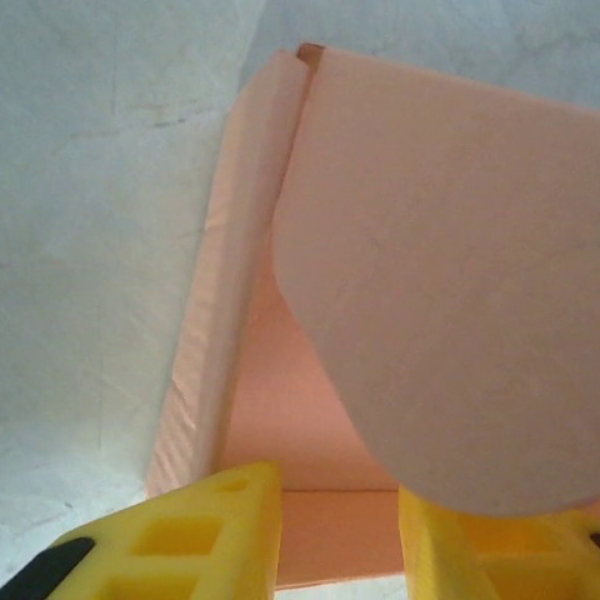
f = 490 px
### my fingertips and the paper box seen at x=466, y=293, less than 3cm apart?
no

